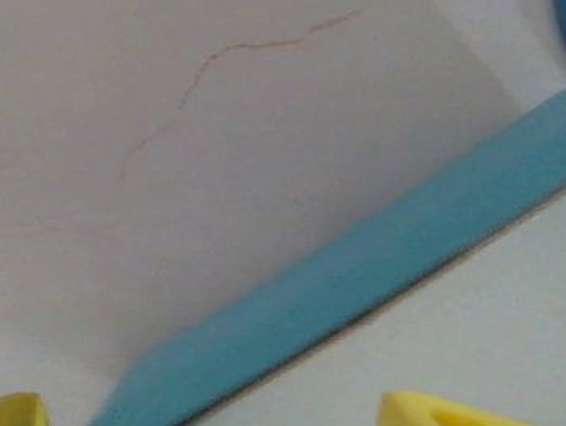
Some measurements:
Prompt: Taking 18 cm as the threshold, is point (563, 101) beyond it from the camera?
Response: Yes

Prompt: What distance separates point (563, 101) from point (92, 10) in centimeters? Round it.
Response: 20 cm

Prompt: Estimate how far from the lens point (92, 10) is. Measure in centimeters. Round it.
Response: 26 cm

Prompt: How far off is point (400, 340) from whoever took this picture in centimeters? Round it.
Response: 25 cm

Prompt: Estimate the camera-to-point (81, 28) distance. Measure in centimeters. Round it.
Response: 26 cm

